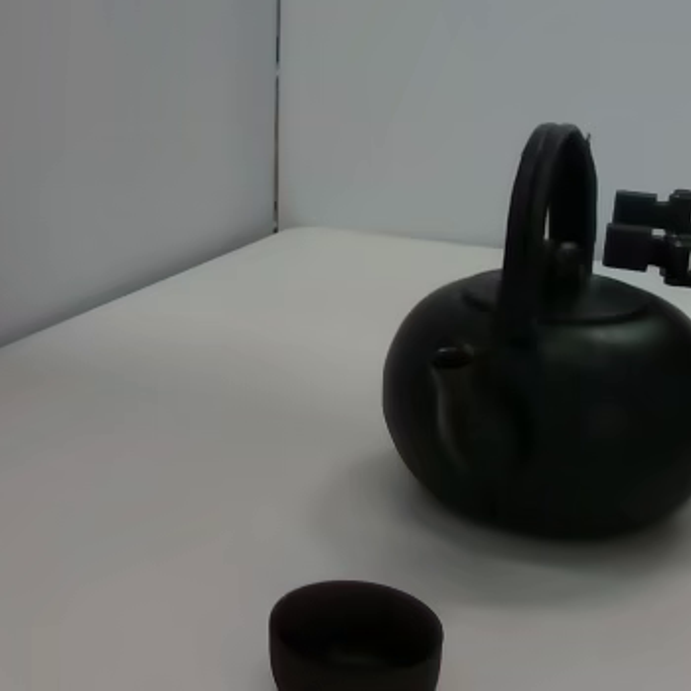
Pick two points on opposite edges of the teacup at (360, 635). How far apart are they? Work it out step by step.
Actual size: about 5.3 cm
Endpoints: (269, 635), (443, 635)
Size in the image = 443 - 269 = 174 px
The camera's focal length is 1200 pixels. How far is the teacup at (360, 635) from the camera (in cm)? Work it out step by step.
Depth = focal length * actual size / size in the image = 1200 * 5.3 / 174 = 36.6 cm
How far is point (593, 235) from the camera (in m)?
0.51
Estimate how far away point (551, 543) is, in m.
0.47
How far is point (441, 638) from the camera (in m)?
0.37
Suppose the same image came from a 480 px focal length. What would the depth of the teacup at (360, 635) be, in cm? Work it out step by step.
Depth = focal length * actual size / size in the image = 480 * 5.3 / 174 = 14.6 cm
